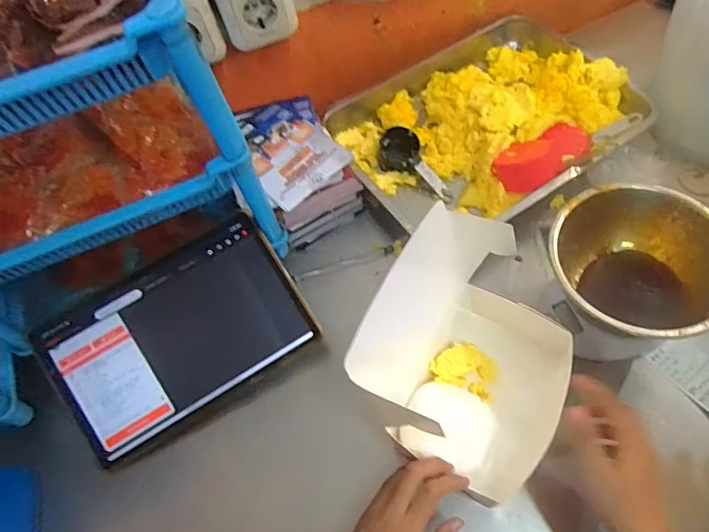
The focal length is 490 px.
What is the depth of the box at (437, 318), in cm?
45.4
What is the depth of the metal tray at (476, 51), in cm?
67.2
